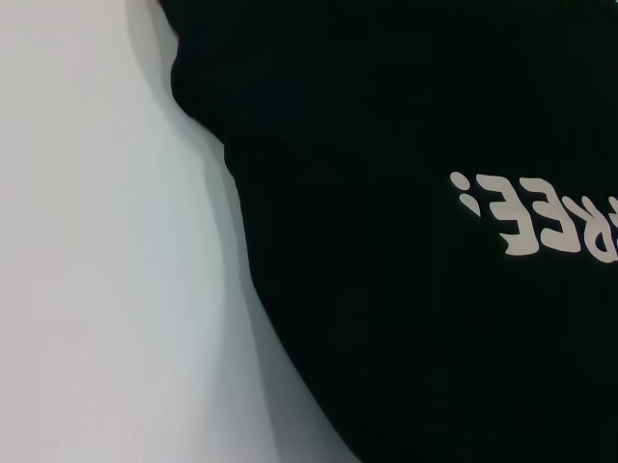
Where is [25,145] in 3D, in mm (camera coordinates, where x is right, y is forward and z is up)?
(-106, 228, 35)

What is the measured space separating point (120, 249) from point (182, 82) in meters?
0.092

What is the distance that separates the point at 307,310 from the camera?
9.57 inches

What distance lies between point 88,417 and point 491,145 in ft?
0.959

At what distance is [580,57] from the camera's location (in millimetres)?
508

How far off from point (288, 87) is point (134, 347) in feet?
0.514

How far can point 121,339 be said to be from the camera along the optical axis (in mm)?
210

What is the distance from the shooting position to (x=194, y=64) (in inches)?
11.07

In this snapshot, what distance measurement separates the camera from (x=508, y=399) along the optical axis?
27.3 cm

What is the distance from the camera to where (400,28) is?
1.284 ft

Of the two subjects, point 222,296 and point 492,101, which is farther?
point 492,101

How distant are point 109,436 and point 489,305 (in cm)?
19.2

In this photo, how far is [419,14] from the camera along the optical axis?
41.2 cm

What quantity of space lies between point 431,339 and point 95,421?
0.144m

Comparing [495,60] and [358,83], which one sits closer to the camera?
[358,83]

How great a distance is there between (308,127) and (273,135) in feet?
0.075

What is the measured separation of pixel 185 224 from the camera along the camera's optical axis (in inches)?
9.67

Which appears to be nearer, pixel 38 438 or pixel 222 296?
pixel 38 438

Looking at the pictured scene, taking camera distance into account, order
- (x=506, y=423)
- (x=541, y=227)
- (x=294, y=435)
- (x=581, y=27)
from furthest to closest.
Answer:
1. (x=581, y=27)
2. (x=541, y=227)
3. (x=506, y=423)
4. (x=294, y=435)

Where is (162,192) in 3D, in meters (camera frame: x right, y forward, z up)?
(-0.059, 0.248, 0.018)

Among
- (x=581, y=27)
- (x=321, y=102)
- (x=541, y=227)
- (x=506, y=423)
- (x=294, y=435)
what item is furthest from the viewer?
(x=581, y=27)

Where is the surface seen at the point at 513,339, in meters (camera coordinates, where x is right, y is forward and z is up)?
(0.105, 0.296, -0.052)

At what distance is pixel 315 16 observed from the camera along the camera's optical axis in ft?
1.143
